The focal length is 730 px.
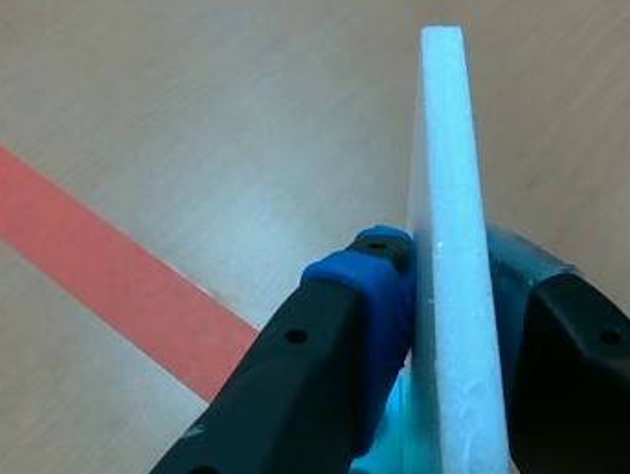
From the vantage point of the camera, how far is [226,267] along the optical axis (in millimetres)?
177

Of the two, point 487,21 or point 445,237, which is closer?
point 445,237

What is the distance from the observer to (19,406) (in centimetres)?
16.2

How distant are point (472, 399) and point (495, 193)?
0.371 ft

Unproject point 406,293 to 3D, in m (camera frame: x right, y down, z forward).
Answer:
(0.014, 0.008, 0.107)

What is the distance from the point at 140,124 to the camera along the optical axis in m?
0.20

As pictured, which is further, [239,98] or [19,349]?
[239,98]

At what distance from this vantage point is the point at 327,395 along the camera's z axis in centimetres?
8.6

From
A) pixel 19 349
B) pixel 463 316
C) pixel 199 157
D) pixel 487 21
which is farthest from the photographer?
pixel 487 21

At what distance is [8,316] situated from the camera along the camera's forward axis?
174mm

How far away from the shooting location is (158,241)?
0.600ft

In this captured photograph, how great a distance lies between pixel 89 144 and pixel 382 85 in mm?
83

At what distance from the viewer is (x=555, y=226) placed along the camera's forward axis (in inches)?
6.92

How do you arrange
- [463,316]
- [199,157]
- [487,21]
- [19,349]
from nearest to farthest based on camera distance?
1. [463,316]
2. [19,349]
3. [199,157]
4. [487,21]

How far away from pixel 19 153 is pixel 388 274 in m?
0.14

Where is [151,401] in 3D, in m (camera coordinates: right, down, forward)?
(-0.035, 0.036, 0.160)

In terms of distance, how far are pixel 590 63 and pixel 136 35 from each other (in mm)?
136

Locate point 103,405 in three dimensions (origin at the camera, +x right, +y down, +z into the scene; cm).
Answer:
(-4.5, 3.6, 16.0)

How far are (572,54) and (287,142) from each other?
0.09 m

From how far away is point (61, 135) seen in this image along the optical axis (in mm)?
205

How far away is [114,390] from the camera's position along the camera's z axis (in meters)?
0.16

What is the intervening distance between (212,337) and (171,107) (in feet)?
0.24

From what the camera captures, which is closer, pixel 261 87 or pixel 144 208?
pixel 144 208
